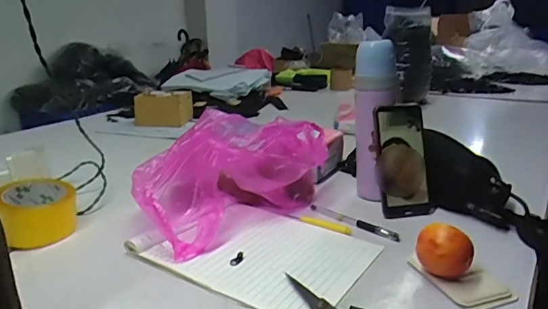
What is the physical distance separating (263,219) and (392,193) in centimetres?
19.0

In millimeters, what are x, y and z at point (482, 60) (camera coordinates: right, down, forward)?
(986, -444, 2092)

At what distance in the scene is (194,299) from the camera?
476mm

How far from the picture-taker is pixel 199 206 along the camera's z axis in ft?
1.93

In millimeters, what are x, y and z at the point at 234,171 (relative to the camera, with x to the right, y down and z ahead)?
(-54, 24, 602)

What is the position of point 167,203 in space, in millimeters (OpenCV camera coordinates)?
(-140, 64, 578)

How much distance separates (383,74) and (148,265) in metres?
0.42

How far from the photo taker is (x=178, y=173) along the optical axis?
0.60 meters

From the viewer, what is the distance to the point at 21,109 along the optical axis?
2331 mm

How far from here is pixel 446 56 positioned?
204.0 centimetres

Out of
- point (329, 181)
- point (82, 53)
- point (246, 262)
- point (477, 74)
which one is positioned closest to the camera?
point (246, 262)

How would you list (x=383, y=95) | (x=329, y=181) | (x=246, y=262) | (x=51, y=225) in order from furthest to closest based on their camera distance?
(x=329, y=181) > (x=383, y=95) > (x=51, y=225) > (x=246, y=262)

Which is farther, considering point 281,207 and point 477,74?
point 477,74

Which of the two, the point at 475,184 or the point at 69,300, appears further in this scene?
the point at 475,184

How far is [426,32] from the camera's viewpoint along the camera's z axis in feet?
4.55

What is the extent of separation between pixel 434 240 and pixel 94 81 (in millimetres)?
2375

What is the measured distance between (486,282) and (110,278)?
0.43m

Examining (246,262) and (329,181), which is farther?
(329,181)

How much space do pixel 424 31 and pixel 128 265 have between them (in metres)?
1.17

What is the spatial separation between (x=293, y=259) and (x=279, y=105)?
965 mm

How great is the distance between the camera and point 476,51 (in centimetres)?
221.7

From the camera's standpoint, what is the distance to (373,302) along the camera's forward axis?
462 mm

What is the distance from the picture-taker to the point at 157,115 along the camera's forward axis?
1.21 metres
